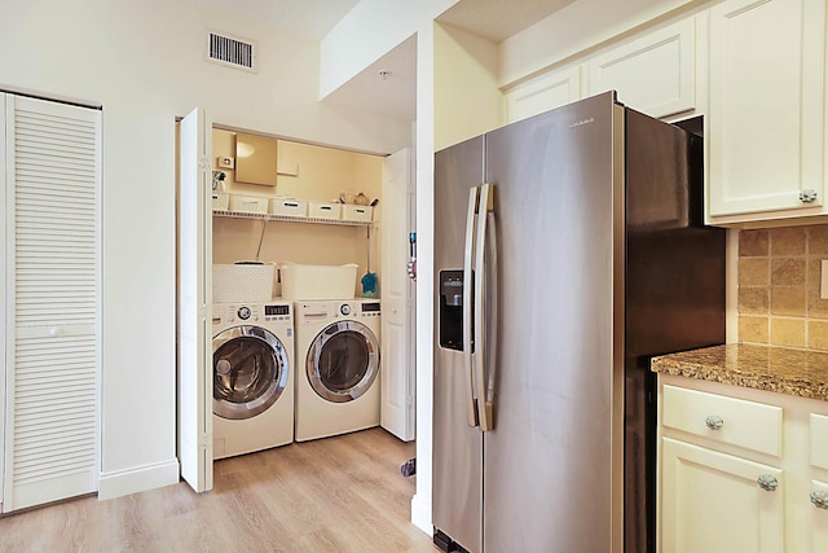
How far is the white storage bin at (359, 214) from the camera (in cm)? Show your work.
Edge pixels: (340, 212), (373, 214)
Physical size ≈ 26.1 cm
Apparent size = sqrt((373 - 340)^2 + (214 - 212)^2) = 33 px
Focal length ≈ 500 px
Distance from the camera = focal length * physical size / apparent size = 500 * 26.1 / 33 = 395.5 cm
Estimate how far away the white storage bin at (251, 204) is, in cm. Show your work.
Edge pixels: (230, 202), (268, 205)
Physical size ≈ 26.6 cm
Apparent size = sqrt((268 - 230)^2 + (205 - 202)^2) = 38 px
Distance from the camera = focal length * physical size / apparent size = 500 * 26.6 / 38 = 350.0 cm
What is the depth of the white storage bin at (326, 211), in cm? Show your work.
Edge pixels: (308, 209), (340, 212)
Physical size ≈ 24.7 cm
Apparent size = sqrt((340 - 308)^2 + (212 - 209)^2) = 32 px
Distance from the camera = focal length * physical size / apparent size = 500 * 24.7 / 32 = 385.9 cm
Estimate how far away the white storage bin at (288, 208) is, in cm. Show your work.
Edge pixels: (270, 206), (307, 209)
Physical size ≈ 27.4 cm
Apparent size = sqrt((307 - 270)^2 + (209 - 206)^2) = 37 px
Distance from the camera = focal length * physical size / apparent size = 500 * 27.4 / 37 = 370.3 cm
